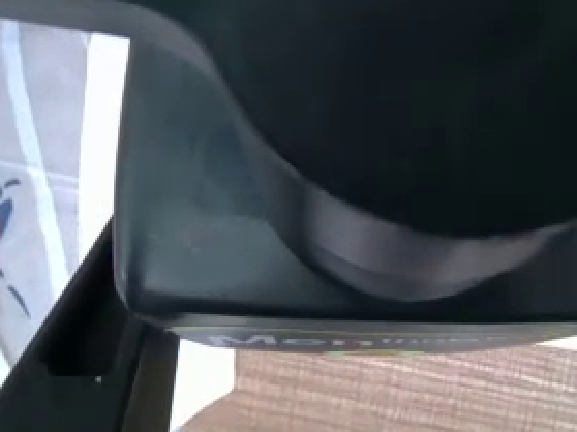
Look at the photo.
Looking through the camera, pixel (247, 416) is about 28.9 cm away.
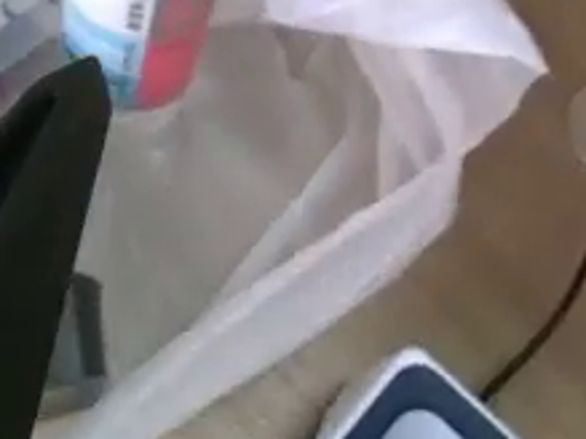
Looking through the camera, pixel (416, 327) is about 41.6 cm away.
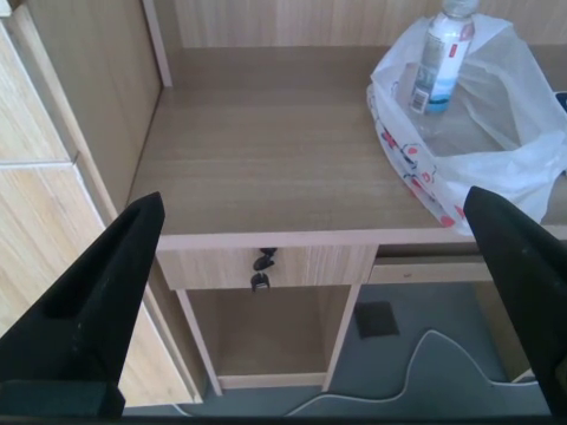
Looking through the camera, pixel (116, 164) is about 44.8 cm away.
